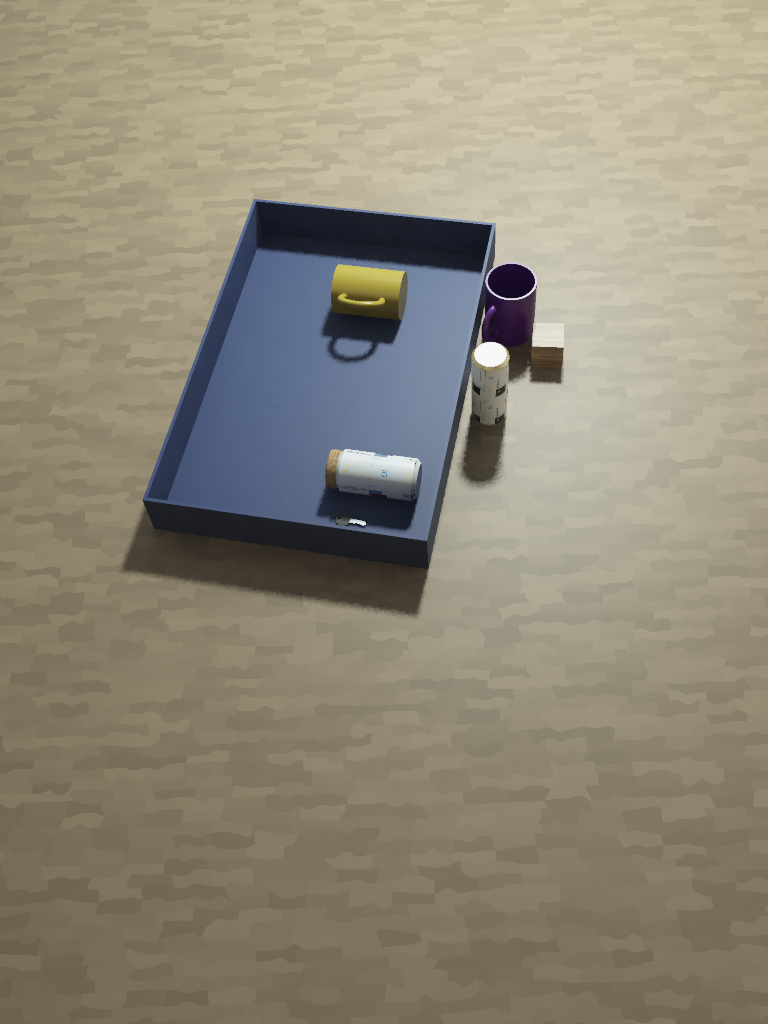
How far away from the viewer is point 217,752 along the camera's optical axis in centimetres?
153.4

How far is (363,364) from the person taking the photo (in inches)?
73.35

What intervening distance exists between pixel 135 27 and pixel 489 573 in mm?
1411

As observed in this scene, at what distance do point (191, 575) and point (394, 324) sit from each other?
0.530 meters

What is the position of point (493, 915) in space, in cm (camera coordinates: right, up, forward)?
(12.8, -47.1, 140.4)

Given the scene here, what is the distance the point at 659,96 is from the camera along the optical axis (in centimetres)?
216.5

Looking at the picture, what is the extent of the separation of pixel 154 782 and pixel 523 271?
3.016 feet

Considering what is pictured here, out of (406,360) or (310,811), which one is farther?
(406,360)

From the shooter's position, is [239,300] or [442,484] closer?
[442,484]

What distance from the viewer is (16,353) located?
192.1 cm

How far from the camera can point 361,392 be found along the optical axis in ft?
6.015

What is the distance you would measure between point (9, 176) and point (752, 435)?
4.469 feet

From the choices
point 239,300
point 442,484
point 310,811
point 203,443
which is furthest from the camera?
point 239,300

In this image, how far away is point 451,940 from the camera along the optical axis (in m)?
1.391

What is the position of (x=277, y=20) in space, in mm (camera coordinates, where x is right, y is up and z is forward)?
(-208, 962, 2352)

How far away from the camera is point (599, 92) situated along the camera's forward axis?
7.155 feet

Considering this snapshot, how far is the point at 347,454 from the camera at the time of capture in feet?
5.572
